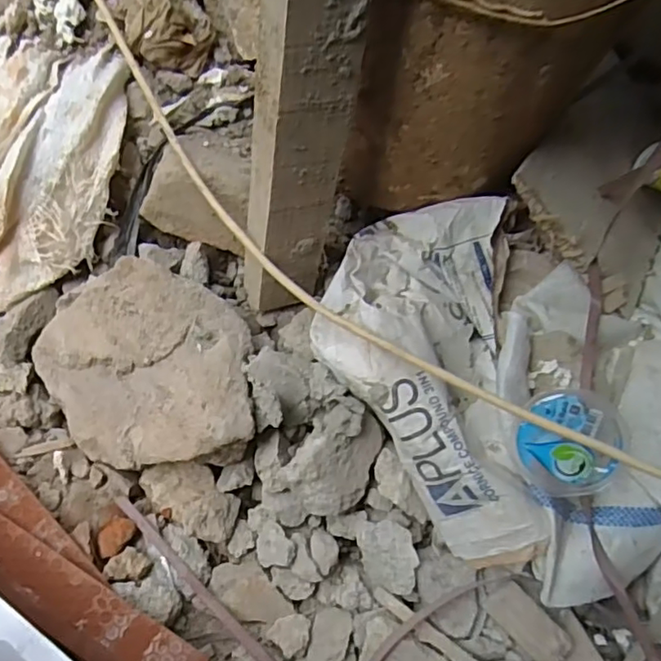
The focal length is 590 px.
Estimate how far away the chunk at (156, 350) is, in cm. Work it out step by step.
Endpoints: (31, 353), (249, 351)
Real size ≈ 19.3 cm
Apparent size = √((249 − 31)² + (353 − 351)²) = 218 px
Distance = focal length × real size ÷ apparent size = 590 × 19.3 ÷ 218 = 52.2 cm
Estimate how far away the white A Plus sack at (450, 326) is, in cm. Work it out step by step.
Endpoints: (431, 205), (478, 565)
Real size ≈ 29.6 cm
Apparent size = √((478 − 431)² + (565 − 205)²) = 363 px
Distance = focal length × real size ÷ apparent size = 590 × 29.6 ÷ 363 = 48.1 cm
